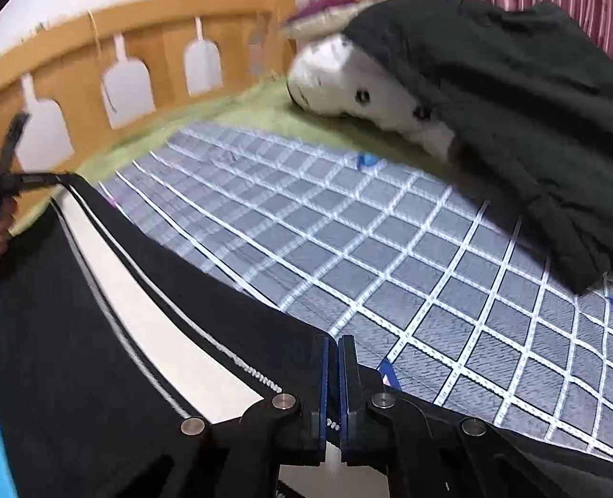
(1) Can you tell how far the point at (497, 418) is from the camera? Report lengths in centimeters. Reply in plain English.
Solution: The point at (497, 418) appears at a camera distance of 12.0 centimetres.
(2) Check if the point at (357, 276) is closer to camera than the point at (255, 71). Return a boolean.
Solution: True
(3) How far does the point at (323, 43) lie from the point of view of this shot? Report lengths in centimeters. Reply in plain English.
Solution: Along the camera's viewing axis, the point at (323, 43) is 41.8 centimetres out.
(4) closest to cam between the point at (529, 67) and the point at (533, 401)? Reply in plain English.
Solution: Of the point at (529, 67) and the point at (533, 401), the one in front from the camera's view is the point at (533, 401).
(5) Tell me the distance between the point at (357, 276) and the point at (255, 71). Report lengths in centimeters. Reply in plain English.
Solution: Between the point at (357, 276) and the point at (255, 71), the distance is 97.1 centimetres.
